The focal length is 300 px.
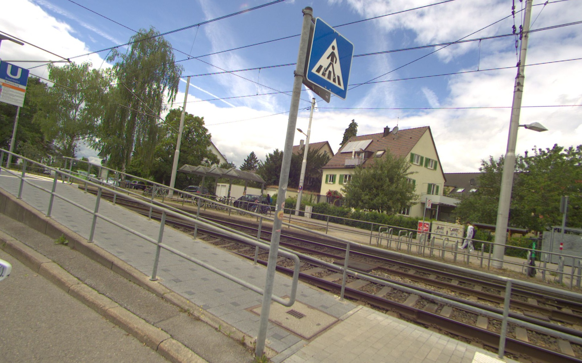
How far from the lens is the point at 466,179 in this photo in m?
49.4

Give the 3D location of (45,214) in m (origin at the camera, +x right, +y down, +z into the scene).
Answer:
(-4.95, 0.48, 6.00)

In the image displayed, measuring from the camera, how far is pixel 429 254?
12.3 meters

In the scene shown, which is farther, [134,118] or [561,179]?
[134,118]

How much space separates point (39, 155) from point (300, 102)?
44.8m

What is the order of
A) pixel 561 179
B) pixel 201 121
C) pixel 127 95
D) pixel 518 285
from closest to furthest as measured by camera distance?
pixel 518 285 < pixel 561 179 < pixel 127 95 < pixel 201 121

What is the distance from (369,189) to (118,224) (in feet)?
78.9

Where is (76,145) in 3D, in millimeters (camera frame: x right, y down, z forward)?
(-23484, -4696, 32583)

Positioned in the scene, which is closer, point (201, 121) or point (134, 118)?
point (134, 118)

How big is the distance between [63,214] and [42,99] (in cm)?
3629

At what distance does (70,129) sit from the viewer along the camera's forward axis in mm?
33635

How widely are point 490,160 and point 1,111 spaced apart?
66.3m

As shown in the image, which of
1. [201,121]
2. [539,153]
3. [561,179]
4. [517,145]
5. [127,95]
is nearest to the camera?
[517,145]

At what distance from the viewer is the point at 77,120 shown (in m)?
36.5

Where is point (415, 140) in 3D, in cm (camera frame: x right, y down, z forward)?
(1409, -546, 3422)

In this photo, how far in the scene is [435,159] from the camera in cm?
3567

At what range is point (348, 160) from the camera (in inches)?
1496

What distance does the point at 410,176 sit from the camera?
1318 inches

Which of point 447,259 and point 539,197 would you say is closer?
point 447,259

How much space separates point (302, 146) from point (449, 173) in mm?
26933

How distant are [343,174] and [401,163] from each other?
465 inches

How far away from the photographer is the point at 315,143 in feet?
178

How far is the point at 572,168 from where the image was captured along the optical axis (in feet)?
65.1
